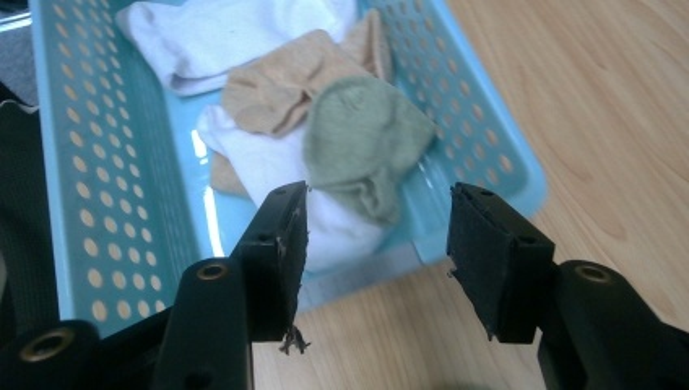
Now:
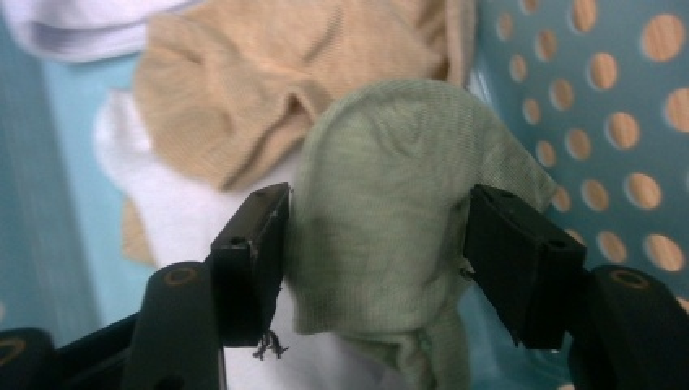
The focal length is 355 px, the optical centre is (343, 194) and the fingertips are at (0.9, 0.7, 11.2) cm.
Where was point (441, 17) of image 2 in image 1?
[373, 59]
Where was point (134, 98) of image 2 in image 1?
[221, 106]
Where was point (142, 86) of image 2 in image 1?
[227, 98]
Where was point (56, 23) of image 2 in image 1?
[181, 75]
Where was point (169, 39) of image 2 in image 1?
[241, 76]
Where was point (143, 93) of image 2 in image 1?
[228, 101]
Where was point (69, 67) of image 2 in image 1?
[181, 99]
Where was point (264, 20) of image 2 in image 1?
[287, 65]
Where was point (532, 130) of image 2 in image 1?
[423, 103]
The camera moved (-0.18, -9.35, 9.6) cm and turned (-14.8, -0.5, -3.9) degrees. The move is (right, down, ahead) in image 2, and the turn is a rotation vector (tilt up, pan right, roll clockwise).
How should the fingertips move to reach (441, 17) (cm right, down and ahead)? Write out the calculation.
In image 1: (373, 59)
Lens distortion: small
Corrected for the turn = (373, 59) rotated by (14.8, 0.5, 3.9) degrees = (395, -57)
Shift in y = -57 - 17 = -74 px
Pixels from centre = -57 - 194 = -251 px
Depth = (focal length * move down - pixels from centre * move ahead) / shift = (355 * (-9.35) - (-251) * 9.6) / (-74) = (-3319.25 - (-2409.6)) / (-74) = -909.65 / (-74) = 12.3 cm
Right of the camera = (x - centre x) * depth / focal length = (441 - 343) * 12.3 / 355 = 3.4 cm
Down from the camera = (y - centre y) * depth / focal length = (17 - 194) * 12.3 / 355 = -6.1 cm
Offset = (right, down, depth) - fingertips = (3.4, -6.1, 12.3) - (0.9, 0.7, 11.2) = (2.5, -6.8, 1.1) cm
Between the fingers? no
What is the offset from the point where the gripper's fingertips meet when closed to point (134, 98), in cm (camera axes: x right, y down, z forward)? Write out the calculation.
In image 1: (221, 106)
Lens distortion: small
Corrected for the turn = (221, 106) rotated by (14.8, 0.5, 3.9) degrees = (222, -9)
Shift in y = -9 - 98 = -107 px
Pixels from centre = -9 - 194 = -203 px
Depth = (focal length * move down - pixels from centre * move ahead) / shift = (355 * (-9.35) - (-203) * 9.6) / (-107) = (-3319.25 - (-1948.8)) / (-107) = -1370.45 / (-107) = 12.8 cm
Right of the camera: about -7.7 cm
Down from the camera: about -3.5 cm
Offset = (right, down, depth) - fingertips = (-7.7, -3.5, 12.8) - (0.9, 0.7, 11.2) = (-8.6, -4.2, 1.6) cm
Between the fingers? no
